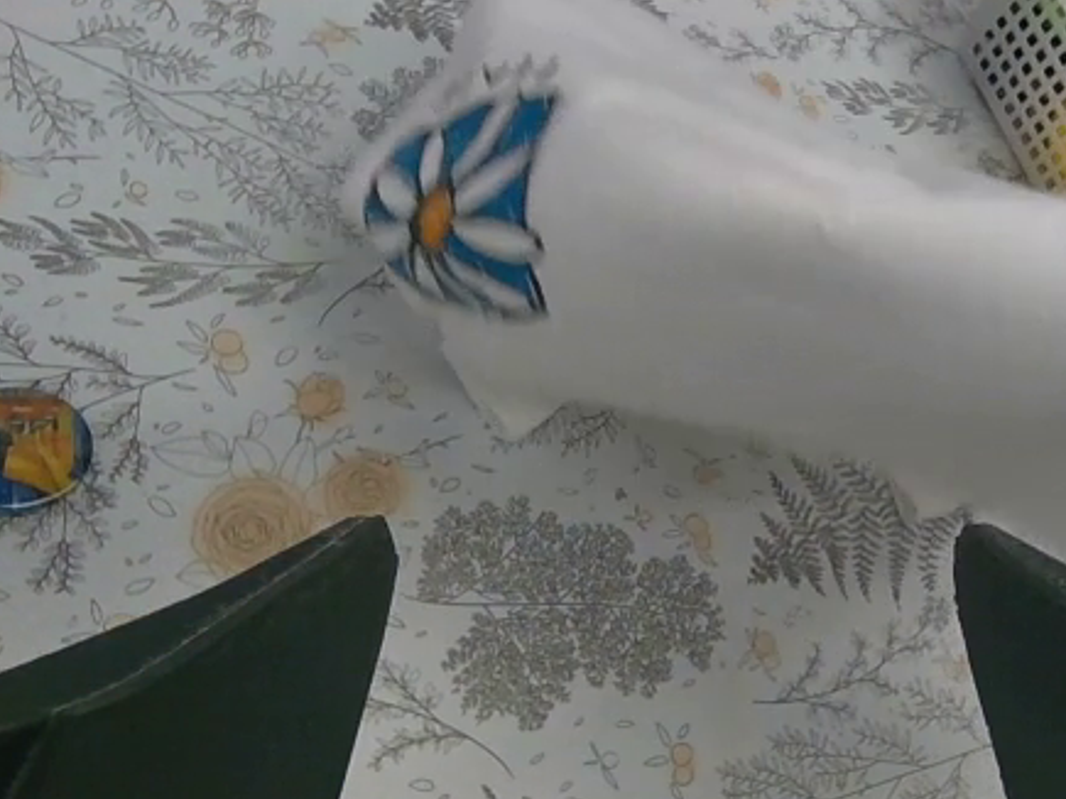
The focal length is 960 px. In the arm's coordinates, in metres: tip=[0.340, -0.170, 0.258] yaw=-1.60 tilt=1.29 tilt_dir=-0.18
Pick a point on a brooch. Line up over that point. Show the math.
Brooch: pixel (8, 447)
Going straight down, the gripper lands at: (370, 689)
Offset right in the picture: about -0.126 m
Offset up in the picture: about 0.067 m
Picture right, in the arm's axes = (cos(yaw), sin(yaw)) = (cos(-1.60), sin(-1.60)) = (-0.029, -1.000)
Picture up, in the arm's axes = (-sin(yaw), cos(yaw)) = (1.000, -0.029)
Move = offset right * picture right + offset up * picture up = -0.126 * (-0.029, -1.000) + 0.067 * (1.000, -0.029) = (0.071, 0.124) m
Target = tip + move = (0.340, -0.170) + (0.071, 0.124) = (0.411, -0.046) m
Length of the move = sqrt(0.071^2 + 0.124^2) = 0.143 m
Lined up already (within 0.02 m)? 0.143 >= 0.02, so no
